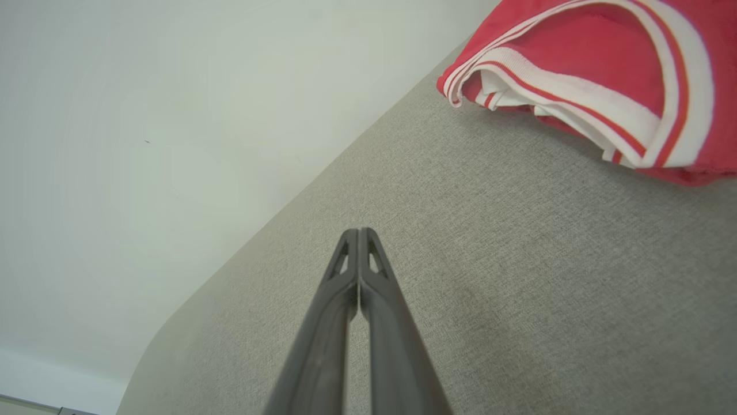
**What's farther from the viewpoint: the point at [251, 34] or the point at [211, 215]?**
The point at [211, 215].

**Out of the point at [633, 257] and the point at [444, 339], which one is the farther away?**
The point at [444, 339].

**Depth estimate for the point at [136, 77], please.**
Roughly 51 cm.

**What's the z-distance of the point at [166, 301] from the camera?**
Roughly 77 cm.

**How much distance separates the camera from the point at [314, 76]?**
Roughly 55 cm.

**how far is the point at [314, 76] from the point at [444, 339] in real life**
Roughly 55 cm.

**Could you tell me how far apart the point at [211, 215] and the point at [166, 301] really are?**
Roughly 32 cm.

